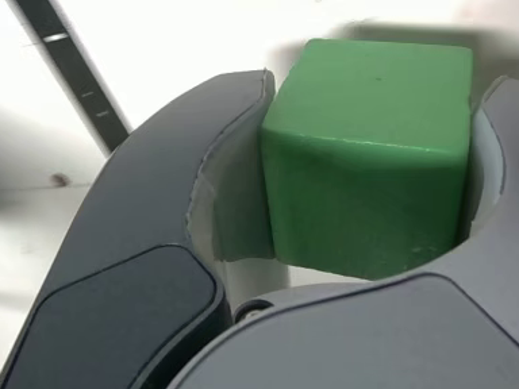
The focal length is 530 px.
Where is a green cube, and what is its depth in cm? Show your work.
Location: (369, 153)
Edges: (261, 155), (468, 164)
Size in pixels = √((468 − 261)² + (164 − 155)²) = 207 px
Physical size ≈ 3.8 cm
Depth = focal length × physical size / size in pixels = 530 × 3.8 / 207 = 9.7 cm
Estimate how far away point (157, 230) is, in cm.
7.7
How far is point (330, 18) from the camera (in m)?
0.150
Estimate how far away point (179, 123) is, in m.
0.099
